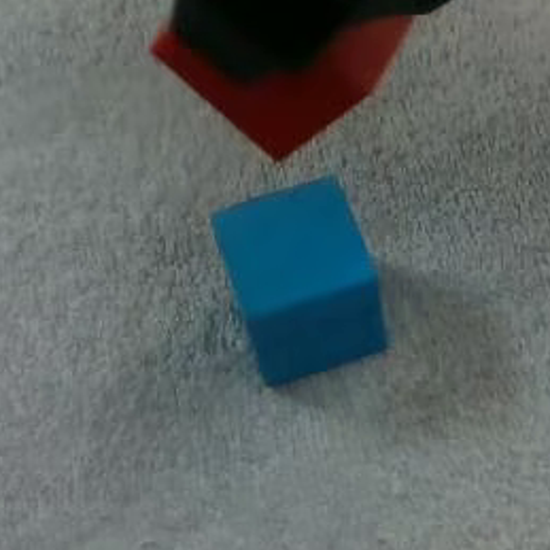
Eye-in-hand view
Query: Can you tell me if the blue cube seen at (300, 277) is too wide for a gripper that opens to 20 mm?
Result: yep
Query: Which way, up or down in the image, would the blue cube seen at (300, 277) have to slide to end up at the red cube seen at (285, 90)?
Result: up
